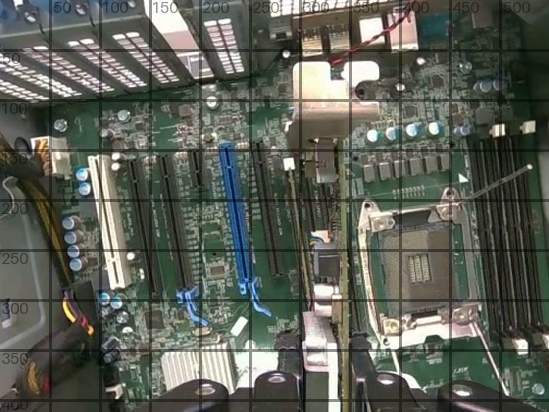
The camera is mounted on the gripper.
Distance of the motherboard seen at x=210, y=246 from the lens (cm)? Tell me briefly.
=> The depth of the motherboard seen at x=210, y=246 is 28.8 cm.
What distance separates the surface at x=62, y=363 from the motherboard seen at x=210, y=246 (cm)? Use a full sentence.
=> The estimated distance from the motherboard seen at x=210, y=246 to the surface at x=62, y=363 is 10.8 cm.
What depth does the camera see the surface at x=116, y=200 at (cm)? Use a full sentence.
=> By my estimate, the surface at x=116, y=200 is 28.4 cm from the camera.
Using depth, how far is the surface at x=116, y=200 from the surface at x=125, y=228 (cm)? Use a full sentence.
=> The straight-line distance between the surface at x=116, y=200 and the surface at x=125, y=228 is 2.0 cm.
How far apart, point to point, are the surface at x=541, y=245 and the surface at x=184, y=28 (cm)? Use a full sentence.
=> The estimated distance from the surface at x=184, y=28 to the surface at x=541, y=245 is 26.4 cm.
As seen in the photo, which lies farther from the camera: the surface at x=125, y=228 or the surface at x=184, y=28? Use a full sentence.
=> Ranking the surface at x=125, y=228 and the surface at x=184, y=28 by depth, the farther comes out as the surface at x=125, y=228.
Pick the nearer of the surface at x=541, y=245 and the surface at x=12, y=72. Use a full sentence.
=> The surface at x=541, y=245 and the surface at x=12, y=72 differ in depth, and the closer of them is the surface at x=12, y=72.
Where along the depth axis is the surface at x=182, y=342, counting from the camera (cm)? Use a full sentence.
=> In this image, the depth of the surface at x=182, y=342 is roughly 29.0 cm.
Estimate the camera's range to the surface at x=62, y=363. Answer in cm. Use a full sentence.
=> The z-distance from the camera to the surface at x=62, y=363 is 24.2 cm.
